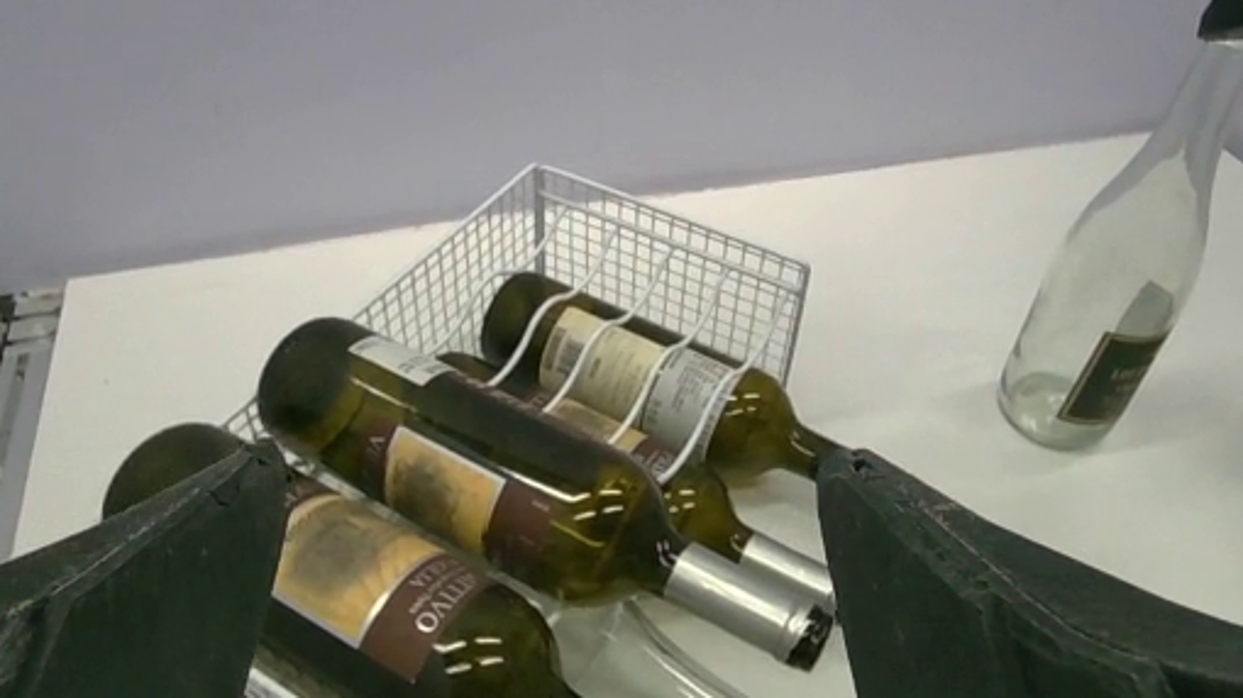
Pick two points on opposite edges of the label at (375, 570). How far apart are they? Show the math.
True span ≈ 4.8 cm
Opposite edges: (335, 636), (401, 530)
Span in pixels = √((401 - 335)² + (636 - 530)²) = 125 px
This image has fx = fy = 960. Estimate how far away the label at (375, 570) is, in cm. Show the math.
Distance from the camera = focal length · true span / span in pixels = 960 · 4.8 / 125 = 36.9 cm
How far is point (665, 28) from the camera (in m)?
0.785
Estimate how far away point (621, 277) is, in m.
0.801
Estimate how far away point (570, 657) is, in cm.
48.4
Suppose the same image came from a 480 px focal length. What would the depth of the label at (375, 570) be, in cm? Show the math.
Distance from the camera = focal length · true span / span in pixels = 480 · 4.8 / 125 = 18.4 cm
